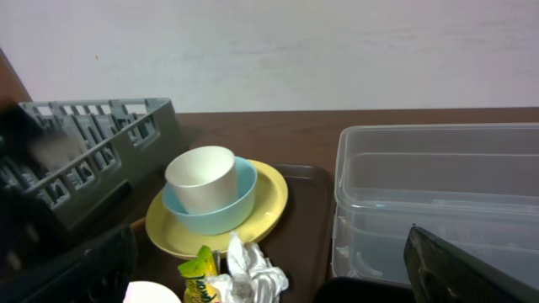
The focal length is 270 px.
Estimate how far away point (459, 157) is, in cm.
29.1
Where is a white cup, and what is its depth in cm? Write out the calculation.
Pixel: (186, 175)
Endpoints: (198, 148), (204, 212)
Size in pixels = sqrt((204 - 198)^2 + (212 - 148)^2) = 64 px
Real size: about 7.7 cm
Depth = focal length * real size / size in pixels = 270 * 7.7 / 64 = 32.5 cm
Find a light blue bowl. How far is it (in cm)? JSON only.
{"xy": [216, 222], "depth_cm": 30.5}
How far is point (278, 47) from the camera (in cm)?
55.7
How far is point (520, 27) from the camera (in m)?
0.433
